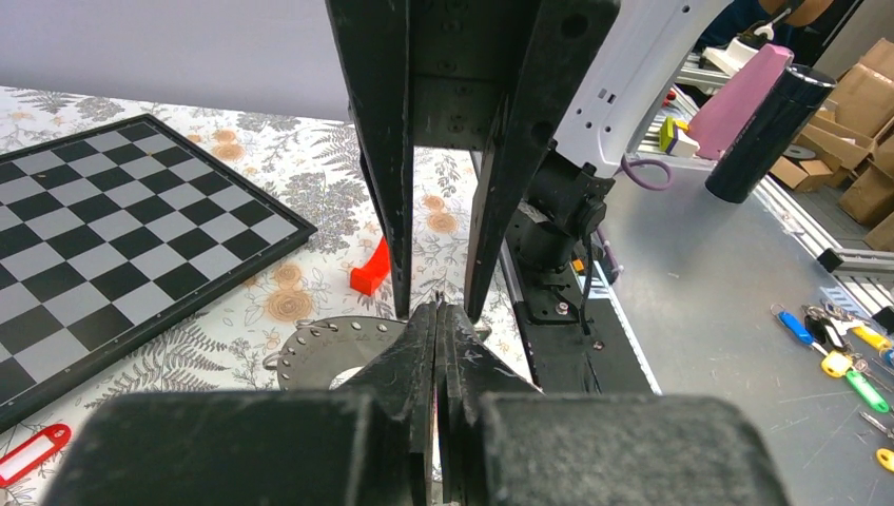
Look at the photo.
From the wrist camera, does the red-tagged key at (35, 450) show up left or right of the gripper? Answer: Left.
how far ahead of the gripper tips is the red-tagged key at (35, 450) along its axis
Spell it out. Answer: Two centimetres.
